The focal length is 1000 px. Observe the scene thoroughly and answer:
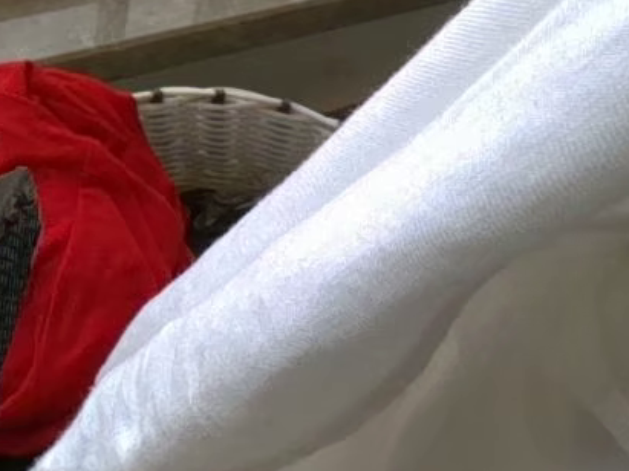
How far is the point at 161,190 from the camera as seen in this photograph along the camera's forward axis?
562 mm

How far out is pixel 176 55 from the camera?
0.727 m

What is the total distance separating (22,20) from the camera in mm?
677

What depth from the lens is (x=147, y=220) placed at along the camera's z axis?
0.535 m

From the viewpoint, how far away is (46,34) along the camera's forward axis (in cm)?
67.8

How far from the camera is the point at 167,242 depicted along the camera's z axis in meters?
0.538

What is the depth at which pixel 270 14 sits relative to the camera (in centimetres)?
75.3

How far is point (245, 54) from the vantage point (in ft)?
2.558

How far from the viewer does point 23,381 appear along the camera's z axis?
48.3cm
